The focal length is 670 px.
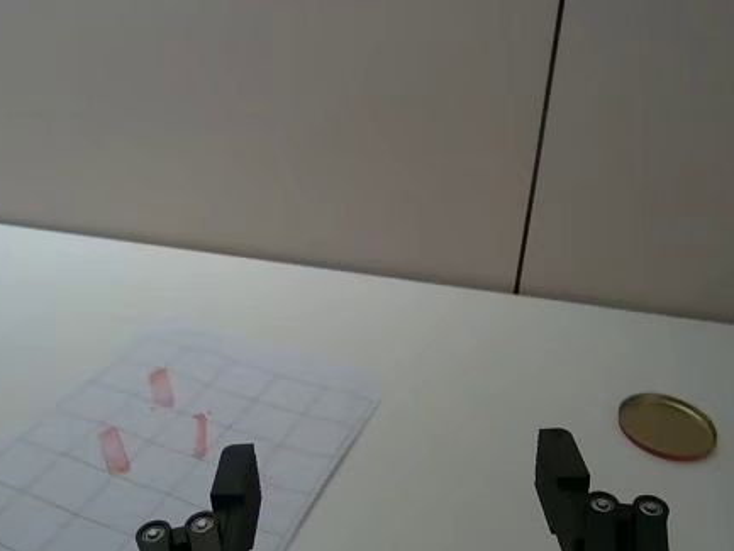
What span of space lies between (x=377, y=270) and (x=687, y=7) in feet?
1.152

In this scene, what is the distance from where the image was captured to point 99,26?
619 mm

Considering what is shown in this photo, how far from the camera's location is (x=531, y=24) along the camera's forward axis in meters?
0.554

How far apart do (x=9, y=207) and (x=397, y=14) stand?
45.2 centimetres

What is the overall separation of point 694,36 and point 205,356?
1.545 feet

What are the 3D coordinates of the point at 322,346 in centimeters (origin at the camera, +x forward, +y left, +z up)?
(54.8, 3.6, -5.9)

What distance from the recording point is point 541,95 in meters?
0.573

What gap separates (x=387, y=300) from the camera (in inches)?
24.12

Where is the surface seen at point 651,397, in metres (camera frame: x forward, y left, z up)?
(0.507, -0.220, -0.095)

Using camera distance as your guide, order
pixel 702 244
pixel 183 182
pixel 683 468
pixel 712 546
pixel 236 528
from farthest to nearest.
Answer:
pixel 183 182 > pixel 702 244 > pixel 683 468 > pixel 712 546 > pixel 236 528

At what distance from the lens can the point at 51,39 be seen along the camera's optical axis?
631mm

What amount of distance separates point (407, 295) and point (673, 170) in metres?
0.261

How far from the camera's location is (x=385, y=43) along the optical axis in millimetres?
579

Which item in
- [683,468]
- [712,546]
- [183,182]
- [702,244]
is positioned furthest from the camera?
[183,182]

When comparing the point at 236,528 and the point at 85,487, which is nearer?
the point at 236,528

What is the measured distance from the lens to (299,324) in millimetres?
572

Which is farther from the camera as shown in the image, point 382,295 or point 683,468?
point 382,295

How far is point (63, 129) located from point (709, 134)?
1.973ft

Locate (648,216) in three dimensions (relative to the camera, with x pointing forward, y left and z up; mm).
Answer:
(594, -254, 54)

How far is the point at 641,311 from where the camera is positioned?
62.9 centimetres

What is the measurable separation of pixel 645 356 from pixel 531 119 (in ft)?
0.746

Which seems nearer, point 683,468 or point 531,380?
point 683,468

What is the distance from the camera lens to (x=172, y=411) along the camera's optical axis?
476 mm
